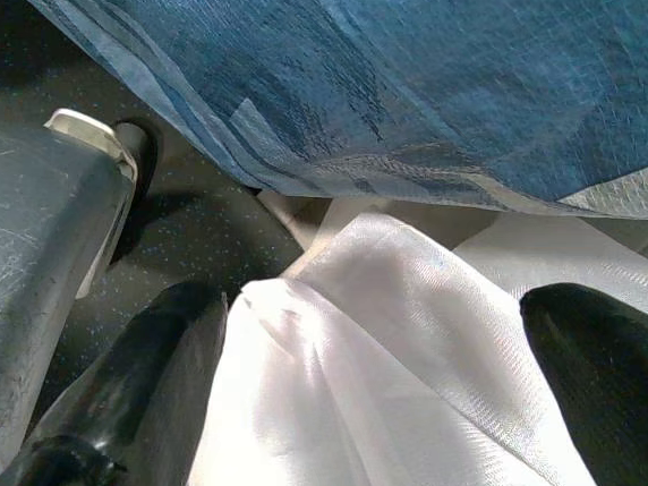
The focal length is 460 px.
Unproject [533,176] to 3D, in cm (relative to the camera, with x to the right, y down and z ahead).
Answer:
(5.3, -1.7, 11.8)

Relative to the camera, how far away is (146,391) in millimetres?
61

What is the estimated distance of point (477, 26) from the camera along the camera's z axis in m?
0.086

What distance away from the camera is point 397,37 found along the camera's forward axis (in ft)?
0.319

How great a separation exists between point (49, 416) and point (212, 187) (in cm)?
55.0

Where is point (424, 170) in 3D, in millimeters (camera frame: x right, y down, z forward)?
(33, -24, 154)

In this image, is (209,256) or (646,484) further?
(209,256)

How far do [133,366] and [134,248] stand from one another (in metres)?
0.565

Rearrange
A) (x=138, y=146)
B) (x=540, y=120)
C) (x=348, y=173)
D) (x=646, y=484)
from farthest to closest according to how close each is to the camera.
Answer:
(x=138, y=146) → (x=348, y=173) → (x=540, y=120) → (x=646, y=484)

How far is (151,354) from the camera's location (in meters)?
0.066

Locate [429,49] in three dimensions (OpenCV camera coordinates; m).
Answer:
(0.022, -0.040, 0.095)

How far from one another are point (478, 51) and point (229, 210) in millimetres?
536

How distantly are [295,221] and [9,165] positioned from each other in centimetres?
56.4

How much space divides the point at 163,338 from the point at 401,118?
0.084 m

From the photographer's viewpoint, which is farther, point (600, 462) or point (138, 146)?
point (138, 146)

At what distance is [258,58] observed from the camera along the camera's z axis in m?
0.134

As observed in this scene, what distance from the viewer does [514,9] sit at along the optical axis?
7.9 cm

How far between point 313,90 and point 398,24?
44mm

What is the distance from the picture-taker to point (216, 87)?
17.4 centimetres

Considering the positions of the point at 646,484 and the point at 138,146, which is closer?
the point at 646,484

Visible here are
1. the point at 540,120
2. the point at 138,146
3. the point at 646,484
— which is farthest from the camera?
the point at 138,146

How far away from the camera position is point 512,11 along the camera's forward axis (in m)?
0.080

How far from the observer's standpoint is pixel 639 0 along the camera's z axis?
0.229 ft
